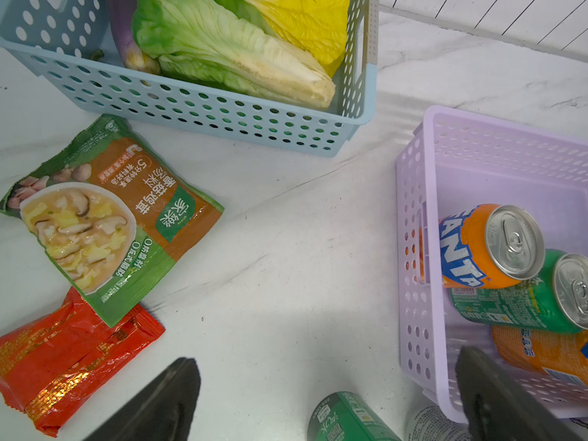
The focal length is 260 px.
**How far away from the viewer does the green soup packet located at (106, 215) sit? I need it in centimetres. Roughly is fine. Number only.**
24

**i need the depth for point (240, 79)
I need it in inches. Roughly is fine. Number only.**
9

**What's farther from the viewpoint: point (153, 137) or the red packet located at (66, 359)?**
point (153, 137)

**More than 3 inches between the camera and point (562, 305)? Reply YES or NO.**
YES

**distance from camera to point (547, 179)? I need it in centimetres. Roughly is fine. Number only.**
33

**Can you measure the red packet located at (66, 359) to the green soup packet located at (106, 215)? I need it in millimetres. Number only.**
106

